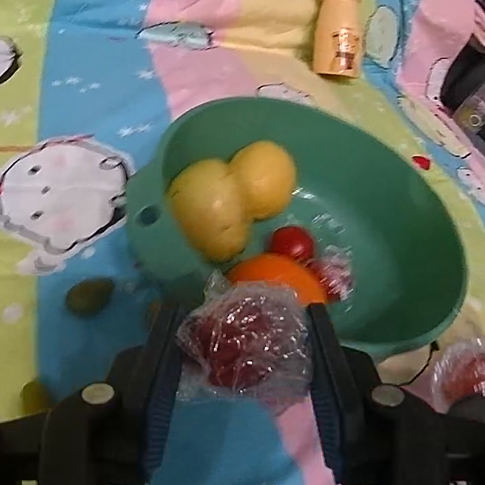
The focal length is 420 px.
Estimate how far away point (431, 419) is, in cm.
6.8
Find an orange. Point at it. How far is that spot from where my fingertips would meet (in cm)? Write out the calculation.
Where the fingertips would meet: at (248, 318), depth ~ 13.1 cm
Orange: at (267, 267), depth ~ 22.5 cm
Ahead = object depth - fingertip depth = 22.5 - 13.1 = 9.4 cm
Right of the fingertips ~ 1.0 cm
Down from the fingertips ~ -0.3 cm
Straight-line distance = sqrt(ahead**2 + right**2 + down**2) = sqrt(9.4**2 + 1.0**2 + (-0.3)**2) = 9.5 cm
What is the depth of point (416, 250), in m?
0.294
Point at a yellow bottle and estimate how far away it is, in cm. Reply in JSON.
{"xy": [340, 46], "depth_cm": 53.4}
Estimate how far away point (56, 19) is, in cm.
43.6
